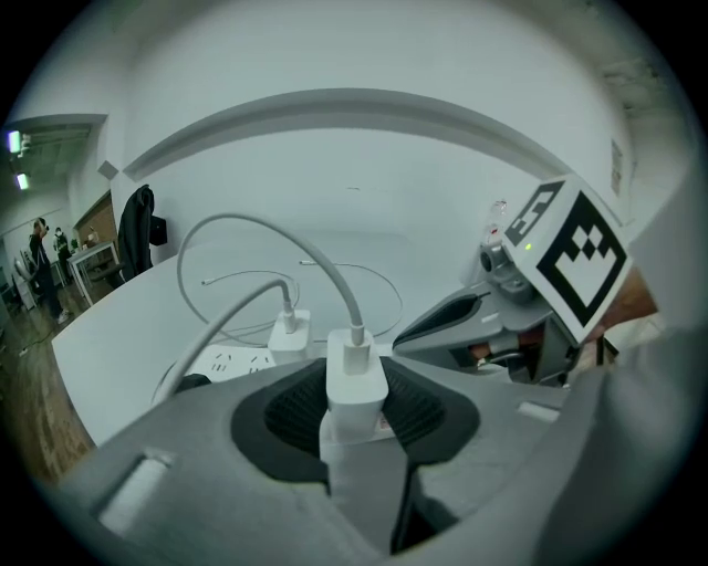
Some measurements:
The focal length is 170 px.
**Identify whichever of the spot at (365, 284) and the spot at (382, 198) lies farther from the camera.**
the spot at (382, 198)

**Identify whichever of the spot at (285, 266) and the spot at (389, 200) lies farther from the camera.**
the spot at (389, 200)

**Identify whichever of the spot at (488, 184) and the spot at (252, 329) lies farther from the camera.**
the spot at (488, 184)

**I'd like the distance from the camera to the spot at (328, 158).**
834 mm

**Using depth, how far is the spot at (488, 184) from the spot at (328, 158)?**
997 mm

**Estimate the real-world distance between the spot at (389, 200) and the spot at (365, 284).**
756 mm

